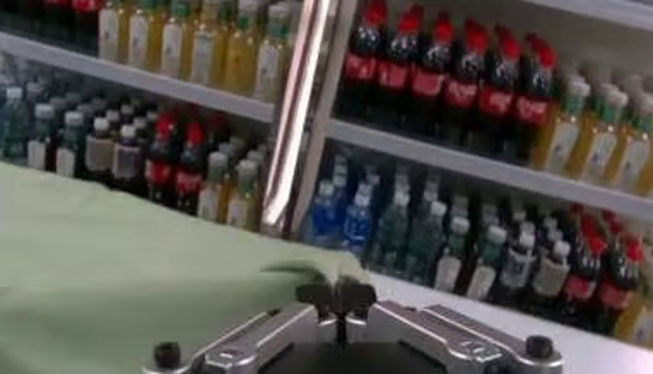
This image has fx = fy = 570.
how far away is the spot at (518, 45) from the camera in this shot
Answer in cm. Maybe 119.5 cm.
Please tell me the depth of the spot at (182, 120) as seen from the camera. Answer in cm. Roughly 134.1 cm.
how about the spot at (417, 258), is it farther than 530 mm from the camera Yes.
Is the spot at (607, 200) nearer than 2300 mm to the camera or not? Yes.
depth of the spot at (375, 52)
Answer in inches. Roughly 45.2 in.
